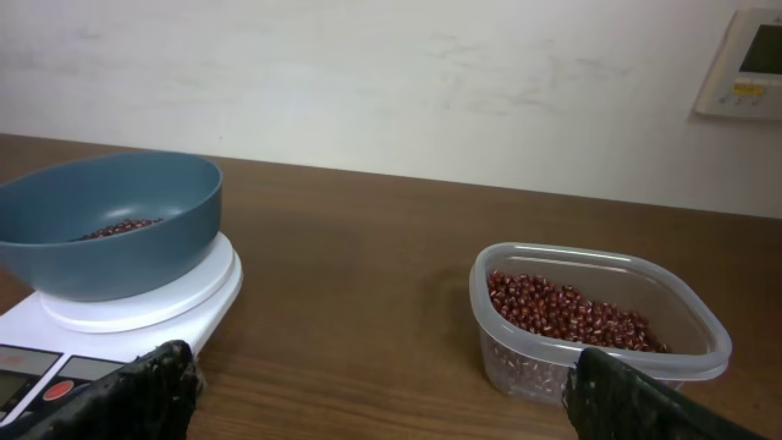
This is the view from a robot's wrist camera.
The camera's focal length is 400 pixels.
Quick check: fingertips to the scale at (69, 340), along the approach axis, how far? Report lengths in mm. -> 143 millimetres
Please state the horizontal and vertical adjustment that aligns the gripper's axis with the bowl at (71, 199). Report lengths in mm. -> Left by 287 millimetres; down by 60 millimetres
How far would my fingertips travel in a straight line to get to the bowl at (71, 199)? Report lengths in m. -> 0.389 metres
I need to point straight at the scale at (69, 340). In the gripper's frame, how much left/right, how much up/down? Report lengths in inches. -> Left by 8.9 inches; down by 4.8 inches
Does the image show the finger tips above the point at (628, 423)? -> Yes
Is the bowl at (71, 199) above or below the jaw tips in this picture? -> Above
